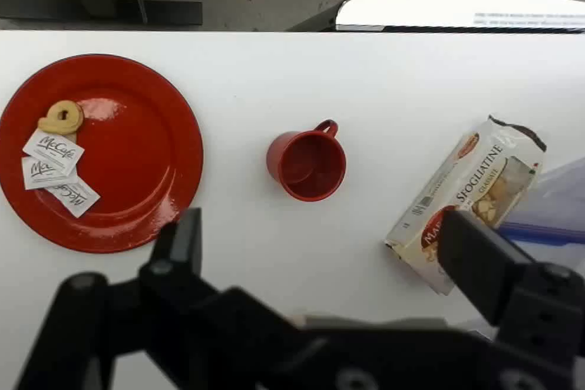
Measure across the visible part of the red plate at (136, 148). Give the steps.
Real span ≈ 25.9 cm
Edges: (23, 221), (171, 83)
Apparent span = √((171 − 23)² + (221 − 83)²) = 202 px
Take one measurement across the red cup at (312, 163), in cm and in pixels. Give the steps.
Real span ≈ 10.1 cm
Edges: (272, 176), (345, 153)
Apparent span = √((345 − 272)² + (176 − 153)²) = 77 px
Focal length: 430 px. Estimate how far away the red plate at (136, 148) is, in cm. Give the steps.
Distance from the camera = focal length × real span / apparent span = 430 × 25.9 / 202 = 55.1 cm
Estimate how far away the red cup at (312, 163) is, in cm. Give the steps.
Distance from the camera = focal length × real span / apparent span = 430 × 10.1 / 77 = 56.4 cm
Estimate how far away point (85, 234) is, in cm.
57.5
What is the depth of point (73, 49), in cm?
55.0
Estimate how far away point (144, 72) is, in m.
0.548
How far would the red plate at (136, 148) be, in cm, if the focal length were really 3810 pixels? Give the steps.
Distance from the camera = focal length × real span / apparent span = 3810 × 25.9 / 202 = 488.5 cm
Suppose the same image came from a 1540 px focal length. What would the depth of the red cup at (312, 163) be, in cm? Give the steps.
Distance from the camera = focal length × real span / apparent span = 1540 × 10.1 / 77 = 202.0 cm
